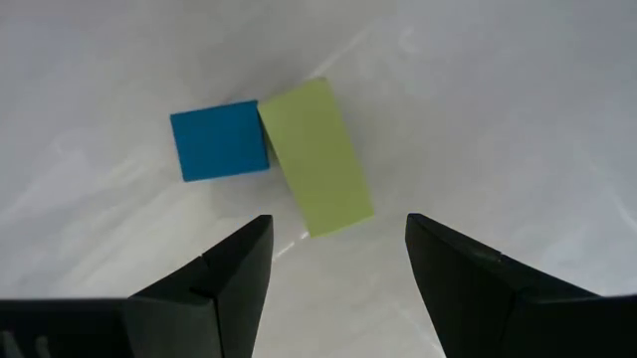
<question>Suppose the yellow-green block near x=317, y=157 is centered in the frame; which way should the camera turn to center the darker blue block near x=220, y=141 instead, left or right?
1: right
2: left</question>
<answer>2: left</answer>
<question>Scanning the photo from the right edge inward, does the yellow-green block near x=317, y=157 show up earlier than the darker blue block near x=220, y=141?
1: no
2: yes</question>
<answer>2: yes</answer>
